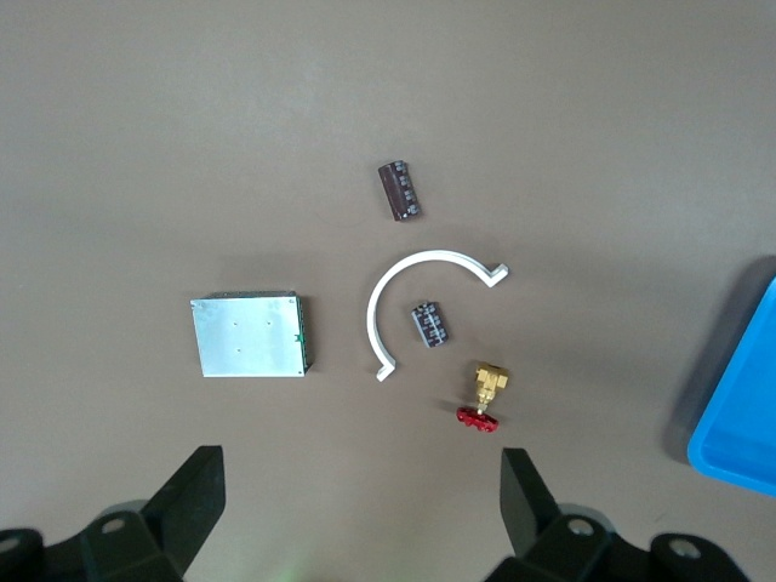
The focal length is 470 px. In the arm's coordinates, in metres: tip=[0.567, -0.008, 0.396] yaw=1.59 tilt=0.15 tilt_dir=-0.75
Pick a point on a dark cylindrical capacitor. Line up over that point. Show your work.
Dark cylindrical capacitor: pixel (394, 175)
Going straight down, the gripper lands at: (418, 282)
Offset right in the picture ≈ -0.024 m
Offset up in the picture ≈ 0.122 m
Picture right, in the arm's axes = (cos(yaw), sin(yaw)) = (cos(1.59), sin(1.59)) = (-0.019, 1.000)
Picture up, in the arm's axes = (-sin(yaw), cos(yaw)) = (-1.000, -0.019)
Move = offset right × picture right + offset up × picture up = -0.024 × (-0.019, 1.000) + 0.122 × (-1.000, -0.019) = (-0.122, -0.026) m
New position = tip + move = (0.567, -0.008) + (-0.122, -0.026) = (0.445, -0.034) m
Length of the move = √((-0.122)² + (-0.026)²) = 0.125 m
Lined up before the move (within 0.02 m)? 0.125 ≥ 0.02, so no
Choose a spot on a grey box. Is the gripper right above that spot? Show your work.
Grey box: pixel (249, 332)
Going straight down, the gripper lands at: (418, 282)
Offset right in the picture ≈ -0.200 m
Offset up in the picture ≈ -0.054 m
Picture right, in the arm's axes = (cos(yaw), sin(yaw)) = (cos(1.59), sin(1.59)) = (-0.019, 1.000)
Picture up, in the arm's axes = (-sin(yaw), cos(yaw)) = (-1.000, -0.019)
Move = offset right × picture right + offset up × picture up = -0.200 × (-0.019, 1.000) + (-0.054) × (-1.000, -0.019) = (0.058, -0.199) m
New position = tip + move = (0.567, -0.008) + (0.058, -0.199) = (0.625, -0.207) m
Length of the move = √(0.058² + (-0.199)²) = 0.207 m
Lined up (within 0.02 m)? 0.207 ≥ 0.02, so no
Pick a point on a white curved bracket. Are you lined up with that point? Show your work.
White curved bracket: pixel (489, 278)
Going straight down, the gripper lands at: (418, 282)
Offset right in the picture ≈ 0.079 m
Offset up in the picture ≈ 0.008 m
Picture right, in the arm's axes = (cos(yaw), sin(yaw)) = (cos(1.59), sin(1.59)) = (-0.019, 1.000)
Picture up, in the arm's axes = (-sin(yaw), cos(yaw)) = (-1.000, -0.019)
Move = offset right × picture right + offset up × picture up = 0.079 × (-0.019, 1.000) + 0.008 × (-1.000, -0.019) = (-0.010, 0.079) m
New position = tip + move = (0.567, -0.008) + (-0.010, 0.079) = (0.557, 0.071) m
Length of the move = √((-0.010)² + 0.079²) = 0.080 m
Lined up (within 0.02 m)? 0.080 ≥ 0.02, so no
